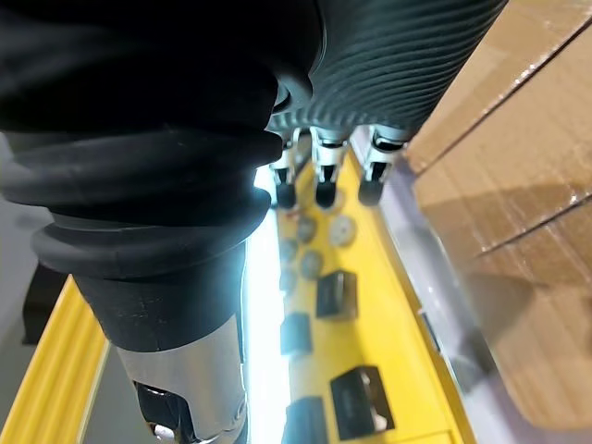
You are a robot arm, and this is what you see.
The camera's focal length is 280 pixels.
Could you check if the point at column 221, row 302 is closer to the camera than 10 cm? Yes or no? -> Yes.
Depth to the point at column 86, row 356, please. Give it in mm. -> That's 286 mm.
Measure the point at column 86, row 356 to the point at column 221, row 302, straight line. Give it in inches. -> 12.2 in or so.
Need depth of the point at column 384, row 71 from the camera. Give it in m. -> The point at column 384, row 71 sits about 0.079 m away.
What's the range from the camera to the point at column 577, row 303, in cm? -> Around 14.2 cm.
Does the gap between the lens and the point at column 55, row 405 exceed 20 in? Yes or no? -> No.
